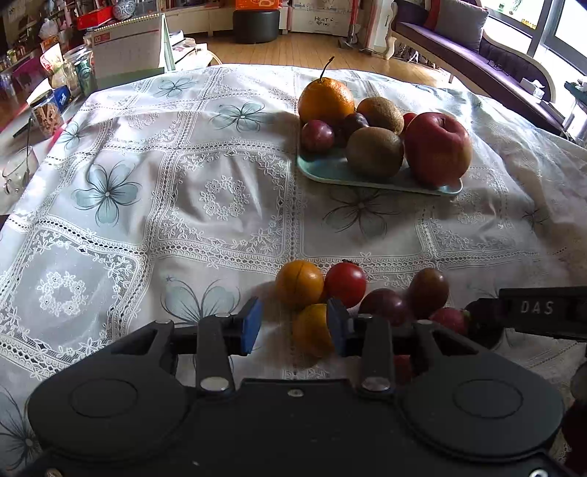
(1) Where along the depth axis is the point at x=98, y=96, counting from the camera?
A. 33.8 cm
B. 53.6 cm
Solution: A
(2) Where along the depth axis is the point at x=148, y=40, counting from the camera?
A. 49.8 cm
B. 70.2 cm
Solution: A
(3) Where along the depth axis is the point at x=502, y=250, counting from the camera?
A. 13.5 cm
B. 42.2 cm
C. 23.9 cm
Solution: C
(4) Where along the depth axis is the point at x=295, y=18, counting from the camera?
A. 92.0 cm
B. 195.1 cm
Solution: B
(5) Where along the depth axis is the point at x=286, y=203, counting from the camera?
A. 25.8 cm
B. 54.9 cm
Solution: A
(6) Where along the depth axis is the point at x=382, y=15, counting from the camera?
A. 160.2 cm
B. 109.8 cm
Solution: A
